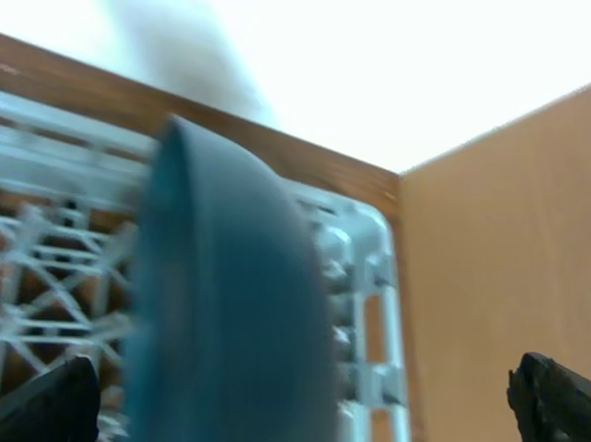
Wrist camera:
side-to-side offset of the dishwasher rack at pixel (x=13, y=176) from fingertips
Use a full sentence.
The side-to-side move that centers the gripper on the dishwasher rack at pixel (x=13, y=176) is 18.2 cm to the left.
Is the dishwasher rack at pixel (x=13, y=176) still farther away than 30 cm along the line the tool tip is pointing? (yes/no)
No.
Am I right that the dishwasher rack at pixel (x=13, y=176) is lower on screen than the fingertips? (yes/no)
No.
